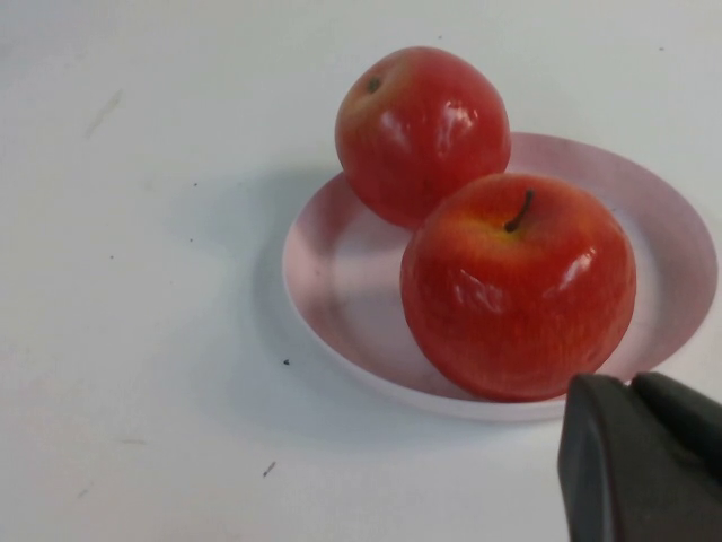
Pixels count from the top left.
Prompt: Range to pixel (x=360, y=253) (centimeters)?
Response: 33.0

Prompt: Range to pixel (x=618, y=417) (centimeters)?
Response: 9.4

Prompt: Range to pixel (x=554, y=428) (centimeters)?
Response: 25.6

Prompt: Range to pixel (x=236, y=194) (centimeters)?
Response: 38.1

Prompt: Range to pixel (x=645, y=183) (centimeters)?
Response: 34.9

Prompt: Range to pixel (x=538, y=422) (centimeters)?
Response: 25.8

